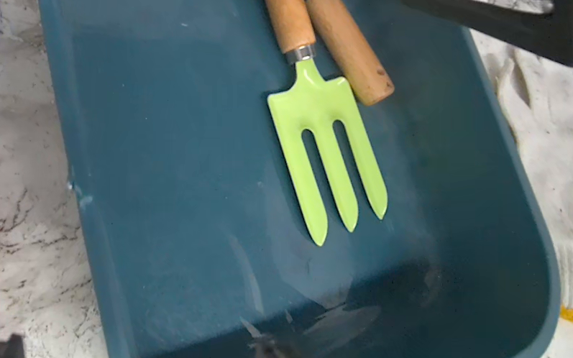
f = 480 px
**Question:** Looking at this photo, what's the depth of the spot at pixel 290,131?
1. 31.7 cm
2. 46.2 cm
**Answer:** 1

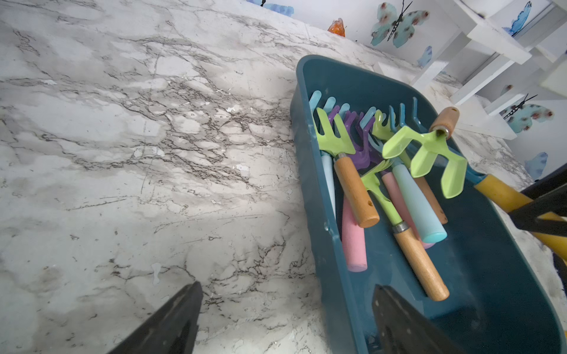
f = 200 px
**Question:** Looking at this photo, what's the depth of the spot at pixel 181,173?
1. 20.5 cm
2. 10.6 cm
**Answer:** 1

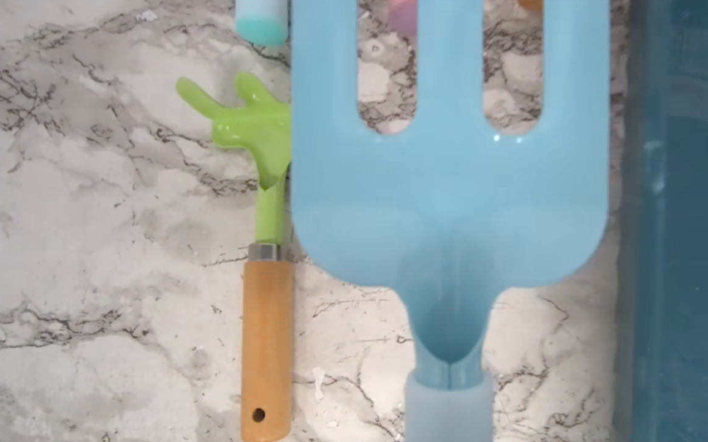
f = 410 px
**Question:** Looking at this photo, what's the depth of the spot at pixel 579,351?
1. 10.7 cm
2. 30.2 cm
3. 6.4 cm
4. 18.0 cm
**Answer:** 4

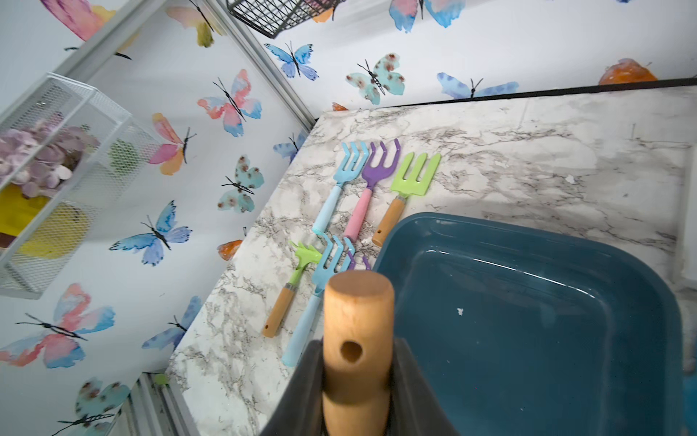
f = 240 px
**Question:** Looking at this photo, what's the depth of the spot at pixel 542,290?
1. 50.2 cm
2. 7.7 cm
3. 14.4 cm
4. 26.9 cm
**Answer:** 4

